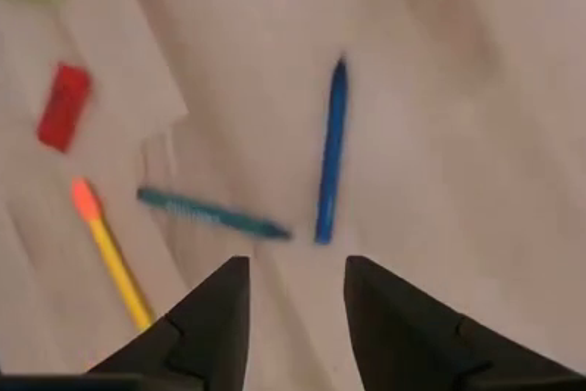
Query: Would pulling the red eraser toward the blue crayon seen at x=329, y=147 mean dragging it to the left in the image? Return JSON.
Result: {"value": "no"}
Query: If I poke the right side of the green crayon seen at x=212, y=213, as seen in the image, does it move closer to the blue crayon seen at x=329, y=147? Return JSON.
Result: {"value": "no"}
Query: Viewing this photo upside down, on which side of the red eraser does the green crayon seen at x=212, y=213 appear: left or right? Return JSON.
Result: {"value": "left"}
